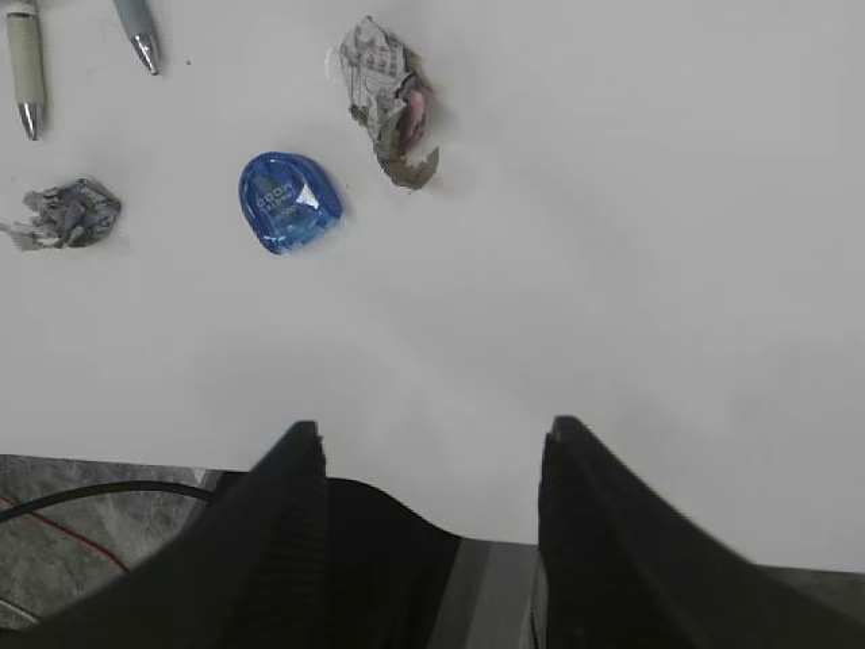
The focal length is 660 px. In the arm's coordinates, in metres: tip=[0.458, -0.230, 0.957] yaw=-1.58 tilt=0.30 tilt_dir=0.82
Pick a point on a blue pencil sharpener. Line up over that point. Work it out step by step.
Blue pencil sharpener: pixel (289, 202)
Spot straight below the gripper: (510, 275)
Error right in the image ≈ -0.090 m
Error up in the image ≈ 0.030 m
Image right, in the arm's axes = (cos(yaw), sin(yaw)) = (cos(-1.58), sin(-1.58)) = (-0.009, -1.000)
Image up, in the arm's axes = (-sin(yaw), cos(yaw)) = (1.000, -0.009)
Move = error right × image right + error up × image up = -0.090 × (-0.009, -1.000) + 0.030 × (1.000, -0.009) = (0.031, 0.090) m
Target = tip + move = (0.458, -0.230) + (0.031, 0.090) = (0.489, -0.140) m
Distance to move = √(0.031² + 0.090²) = 0.095 m
Lined up already (within 0.02 m)? 0.095 ≥ 0.02, so no
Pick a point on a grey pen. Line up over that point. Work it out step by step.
Grey pen: pixel (137, 19)
Spot straight below the gripper: (510, 275)
Error right in the image ≈ -0.162 m
Error up in the image ≈ 0.106 m
Image right, in the arm's axes = (cos(yaw), sin(yaw)) = (cos(-1.58), sin(-1.58)) = (-0.009, -1.000)
Image up, in the arm's axes = (-sin(yaw), cos(yaw)) = (1.000, -0.009)
Move = error right × image right + error up × image up = -0.162 × (-0.009, -1.000) + 0.106 × (1.000, -0.009) = (0.107, 0.161) m
Target = tip + move = (0.458, -0.230) + (0.107, 0.161) = (0.565, -0.069) m
Distance to move = √(0.107² + 0.161²) = 0.193 m
Lined up already (within 0.02 m)? 0.193 ≥ 0.02, so no
